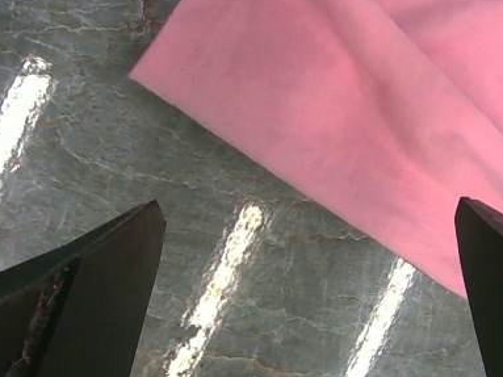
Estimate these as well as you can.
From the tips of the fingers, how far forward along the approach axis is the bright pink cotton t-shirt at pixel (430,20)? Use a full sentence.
Measured along the approach axis, the fingertips are short of the bright pink cotton t-shirt at pixel (430,20) by 0.139 metres.
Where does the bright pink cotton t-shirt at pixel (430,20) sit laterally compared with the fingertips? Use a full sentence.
The left-right offset of the bright pink cotton t-shirt at pixel (430,20) with respect to the end effector is 0.062 metres to the right.
